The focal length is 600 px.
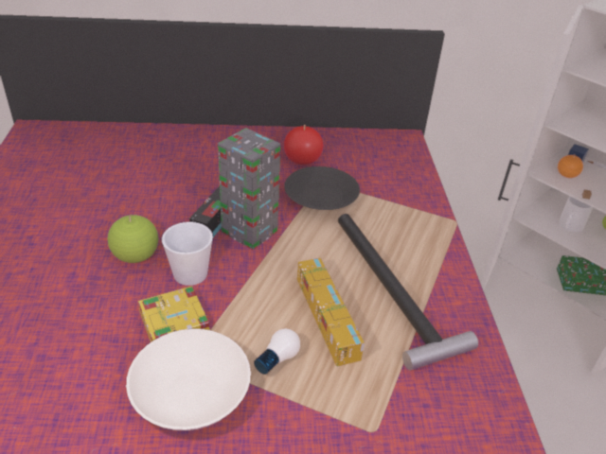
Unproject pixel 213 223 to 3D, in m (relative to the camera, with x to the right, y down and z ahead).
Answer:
(-0.153, -0.006, 1.034)

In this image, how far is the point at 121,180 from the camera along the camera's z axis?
117.0cm

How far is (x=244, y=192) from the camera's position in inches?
38.05

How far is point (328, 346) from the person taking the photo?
86.9 centimetres

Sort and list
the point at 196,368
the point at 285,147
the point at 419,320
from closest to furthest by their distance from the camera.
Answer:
the point at 196,368 → the point at 419,320 → the point at 285,147

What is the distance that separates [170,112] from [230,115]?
0.431 feet

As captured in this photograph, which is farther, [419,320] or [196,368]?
[419,320]

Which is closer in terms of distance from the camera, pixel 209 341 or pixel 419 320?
pixel 209 341

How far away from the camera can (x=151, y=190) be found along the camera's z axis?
1.149 m

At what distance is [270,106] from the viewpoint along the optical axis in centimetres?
133.9

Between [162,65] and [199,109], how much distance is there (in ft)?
0.402

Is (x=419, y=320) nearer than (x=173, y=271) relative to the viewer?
Yes

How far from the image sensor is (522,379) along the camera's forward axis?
194.5 cm

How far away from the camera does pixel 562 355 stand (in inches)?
80.07

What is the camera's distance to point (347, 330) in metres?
0.845

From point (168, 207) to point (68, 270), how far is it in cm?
21.7

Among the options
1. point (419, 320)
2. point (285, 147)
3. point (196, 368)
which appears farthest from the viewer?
point (285, 147)

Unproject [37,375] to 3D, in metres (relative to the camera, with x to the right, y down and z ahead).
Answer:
(-0.356, 0.199, 0.811)

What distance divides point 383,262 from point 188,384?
37.0cm

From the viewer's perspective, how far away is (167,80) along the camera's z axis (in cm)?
129.0

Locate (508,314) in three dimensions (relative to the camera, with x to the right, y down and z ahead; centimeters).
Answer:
(73.9, 31.4, 216.8)

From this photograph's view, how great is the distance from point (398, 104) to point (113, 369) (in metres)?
0.847

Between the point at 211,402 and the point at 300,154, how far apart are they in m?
0.570
